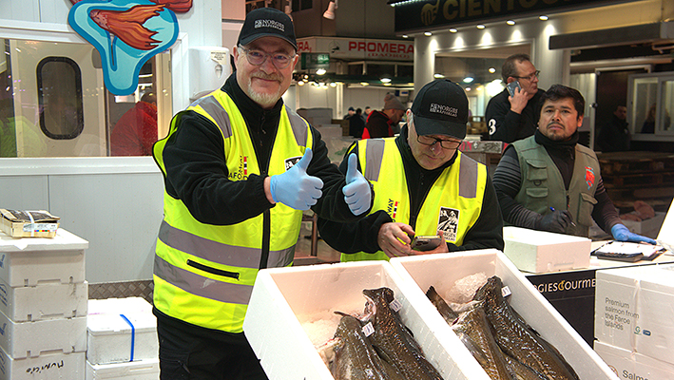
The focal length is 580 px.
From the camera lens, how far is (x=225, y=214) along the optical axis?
163 cm

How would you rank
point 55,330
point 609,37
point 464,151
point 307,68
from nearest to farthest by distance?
point 55,330 < point 464,151 < point 609,37 < point 307,68

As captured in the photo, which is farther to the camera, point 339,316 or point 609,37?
point 609,37

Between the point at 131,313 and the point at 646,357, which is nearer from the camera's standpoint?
the point at 646,357

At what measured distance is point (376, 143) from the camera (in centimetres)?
239

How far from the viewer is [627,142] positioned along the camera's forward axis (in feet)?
28.9

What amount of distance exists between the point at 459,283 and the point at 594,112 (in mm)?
8433

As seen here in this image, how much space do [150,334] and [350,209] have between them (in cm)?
222

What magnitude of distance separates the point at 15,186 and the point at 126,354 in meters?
1.61

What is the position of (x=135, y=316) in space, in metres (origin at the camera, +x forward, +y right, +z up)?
(3.66, -1.27, -0.80)

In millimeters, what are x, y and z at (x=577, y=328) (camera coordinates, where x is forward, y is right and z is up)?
(2775, 1151, -662)

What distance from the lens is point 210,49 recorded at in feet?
14.8

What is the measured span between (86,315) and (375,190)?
2.15 metres

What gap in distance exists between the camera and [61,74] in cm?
429

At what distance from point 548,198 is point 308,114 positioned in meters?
7.94

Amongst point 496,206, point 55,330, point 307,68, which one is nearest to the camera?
point 496,206

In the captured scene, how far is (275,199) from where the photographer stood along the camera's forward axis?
1593 millimetres

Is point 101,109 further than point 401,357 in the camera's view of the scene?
Yes

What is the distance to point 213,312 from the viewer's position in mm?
1915

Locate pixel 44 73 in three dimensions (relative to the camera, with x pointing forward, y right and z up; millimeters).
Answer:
(4242, -2141, 852)

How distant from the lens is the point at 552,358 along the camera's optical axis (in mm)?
1460

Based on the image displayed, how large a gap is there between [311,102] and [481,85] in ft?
44.2

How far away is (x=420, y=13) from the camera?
1152 cm
